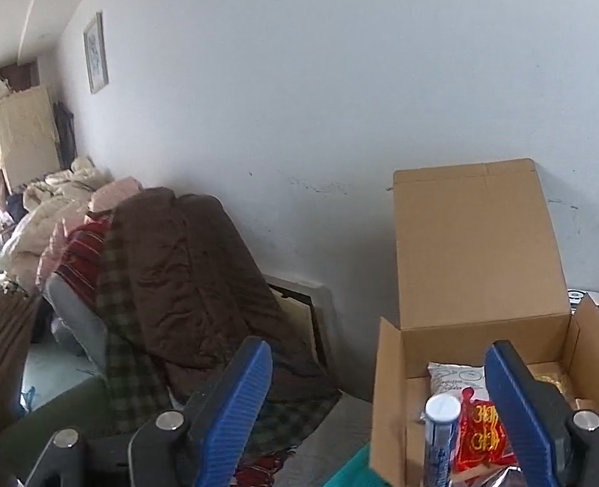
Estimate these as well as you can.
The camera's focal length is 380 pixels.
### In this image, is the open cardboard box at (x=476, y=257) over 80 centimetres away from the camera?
No.

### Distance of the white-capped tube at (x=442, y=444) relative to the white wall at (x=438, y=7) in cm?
59.8 centimetres.

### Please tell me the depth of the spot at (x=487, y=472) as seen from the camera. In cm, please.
31.1 centimetres.

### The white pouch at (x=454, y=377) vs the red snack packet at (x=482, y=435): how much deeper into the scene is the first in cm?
8.8 centimetres.

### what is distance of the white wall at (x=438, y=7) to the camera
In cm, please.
49.6 centimetres.

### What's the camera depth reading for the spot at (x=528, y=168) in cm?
49.1 centimetres.

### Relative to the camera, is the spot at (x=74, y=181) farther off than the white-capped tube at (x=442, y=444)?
Yes.

